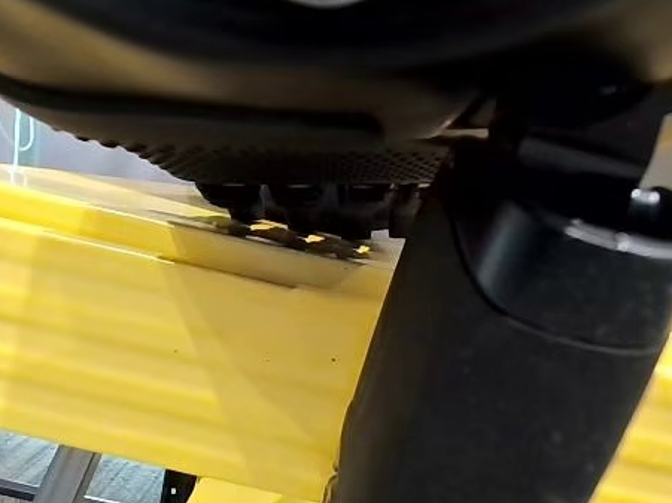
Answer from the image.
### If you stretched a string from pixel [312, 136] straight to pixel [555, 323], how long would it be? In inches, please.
approximately 1.7 inches

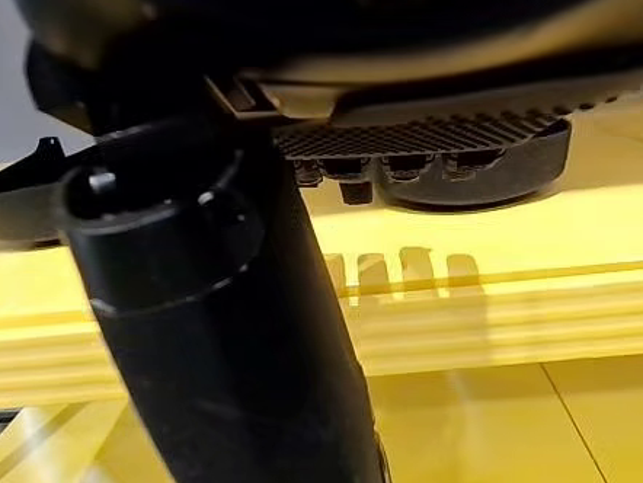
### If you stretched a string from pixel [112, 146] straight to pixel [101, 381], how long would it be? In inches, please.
approximately 8.2 inches

